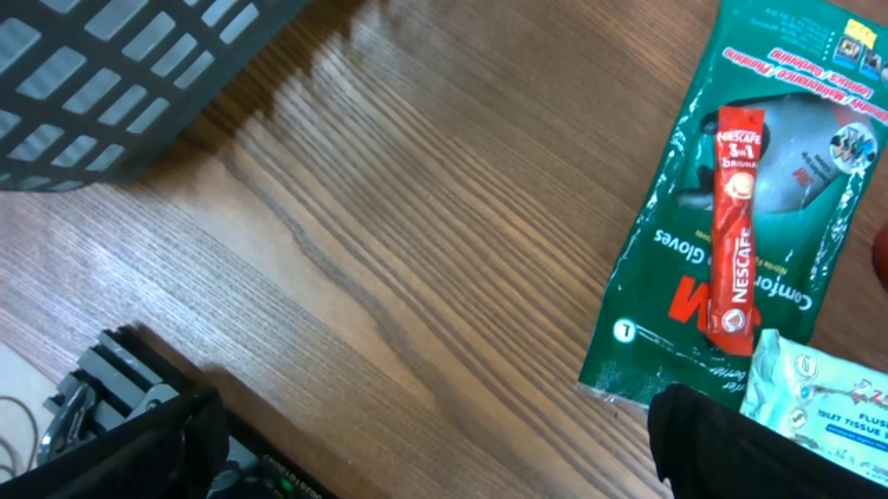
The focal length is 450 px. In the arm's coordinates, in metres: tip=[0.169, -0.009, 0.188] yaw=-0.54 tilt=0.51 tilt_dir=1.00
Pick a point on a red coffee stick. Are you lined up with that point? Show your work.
Red coffee stick: at (741, 122)
Going straight down, the gripper lands at: (439, 317)
Error right in the image ≈ 0.190 m
Error up in the image ≈ 0.126 m
Image right, in the arm's axes = (cos(yaw), sin(yaw)) = (cos(-0.54), sin(-0.54)) = (0.858, -0.514)
Image up, in the arm's axes = (-sin(yaw), cos(yaw)) = (0.514, 0.858)
Move = error right · image right + error up · image up = 0.190 · (0.858, -0.514) + 0.126 · (0.514, 0.858) = (0.228, 0.010) m
Goal = tip + move = (0.169, -0.009) + (0.228, 0.010) = (0.397, 0.001) m
Distance to move = √(0.228² + 0.010²) = 0.228 m
Lined up (within 0.02 m)? 0.228 ≥ 0.02, so no
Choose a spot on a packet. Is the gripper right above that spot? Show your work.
Packet: at (794, 56)
Going straight down, the gripper lands at: (439, 317)
Error right in the image ≈ 0.226 m
Error up in the image ≈ 0.171 m
Image right, in the arm's axes = (cos(yaw), sin(yaw)) = (cos(-0.54), sin(-0.54)) = (0.858, -0.514)
Image up, in the arm's axes = (-sin(yaw), cos(yaw)) = (0.514, 0.858)
Move = error right · image right + error up · image up = 0.226 · (0.858, -0.514) + 0.171 · (0.514, 0.858) = (0.282, 0.031) m
Goal = tip + move = (0.169, -0.009) + (0.282, 0.031) = (0.451, 0.022) m
Distance to move = √(0.282² + 0.031²) = 0.284 m
Lined up (within 0.02 m)? 0.284 ≥ 0.02, so no
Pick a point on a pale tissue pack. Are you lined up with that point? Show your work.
Pale tissue pack: at (815, 395)
Going straight down, the gripper lands at: (439, 317)
Error right in the image ≈ 0.224 m
Error up in the image ≈ -0.042 m
Image right, in the arm's axes = (cos(yaw), sin(yaw)) = (cos(-0.54), sin(-0.54)) = (0.858, -0.514)
Image up, in the arm's axes = (-sin(yaw), cos(yaw)) = (0.514, 0.858)
Move = error right · image right + error up · image up = 0.224 · (0.858, -0.514) + (-0.042) · (0.514, 0.858) = (0.171, -0.151) m
Goal = tip + move = (0.169, -0.009) + (0.171, -0.151) = (0.340, -0.160) m
Distance to move = √(0.171² + (-0.151)²) = 0.228 m
Lined up (within 0.02 m)? 0.228 ≥ 0.02, so no
